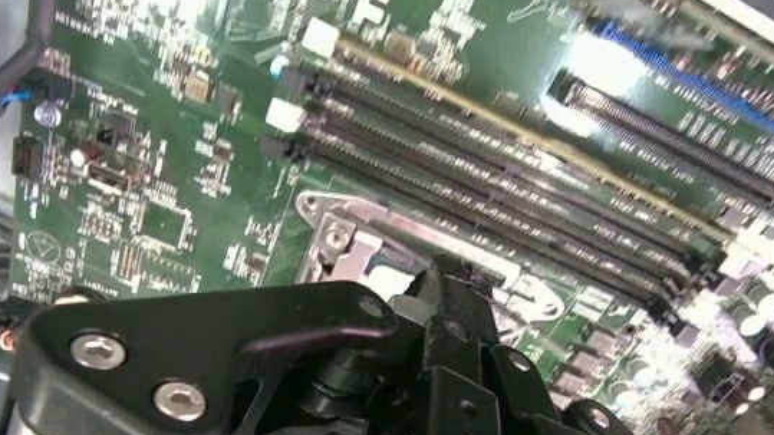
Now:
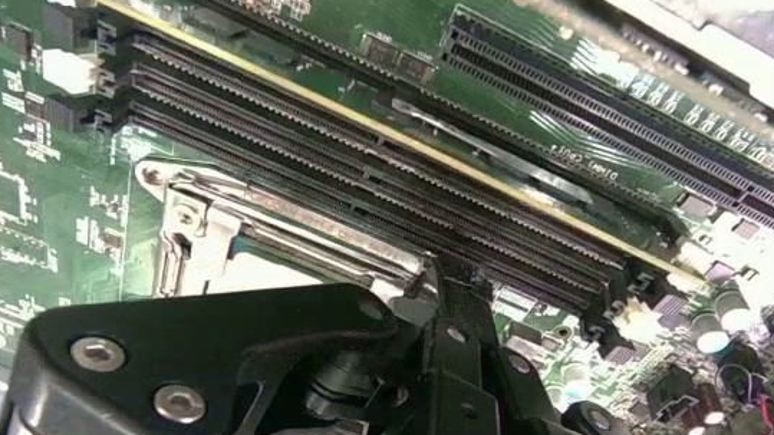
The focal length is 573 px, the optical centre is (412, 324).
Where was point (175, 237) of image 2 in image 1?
[318, 257]
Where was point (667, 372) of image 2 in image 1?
[712, 361]
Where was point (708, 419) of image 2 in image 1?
[751, 396]
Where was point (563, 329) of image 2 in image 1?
[630, 327]
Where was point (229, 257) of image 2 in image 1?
[365, 273]
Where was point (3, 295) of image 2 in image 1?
hidden
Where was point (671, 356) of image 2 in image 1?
[715, 346]
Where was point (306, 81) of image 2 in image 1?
[468, 120]
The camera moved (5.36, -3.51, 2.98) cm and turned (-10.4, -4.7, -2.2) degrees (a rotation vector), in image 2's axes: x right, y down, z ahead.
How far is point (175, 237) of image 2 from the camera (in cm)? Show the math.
Same point in image 1: (318, 257)
Lens distortion: small
Without the rotation = (318, 257) rotated by (10.4, 4.7, 2.2) degrees = (368, 146)
Disparity in x = 368 - 175 = 193 px
Pixels from centre = 368 - 412 = -44 px
Depth = (focal length × move right - pixels from centre × move ahead) / disparity = (573 × 5.36 - (-44) × 2.98) / 193 = (3071.28 - (-131.12)) / 193 = 3202.4 / 193 = 16.6 cm
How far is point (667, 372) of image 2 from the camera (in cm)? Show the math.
Same point in image 1: (712, 361)
Lens distortion: small
Without the rotation = (712, 361) rotated by (10.4, 4.7, 2.2) degrees = (776, 269)
Disparity in x = 776 - 667 = 109 px
Pixels from centre = 776 - 412 = 364 px
Depth = (focal length × move right - pixels from centre × move ahead) / disparity = (573 × 5.36 - 364 × 2.98) / 109 = (3071.28 - 1084.72) / 109 = 1986.56 / 109 = 18.2 cm
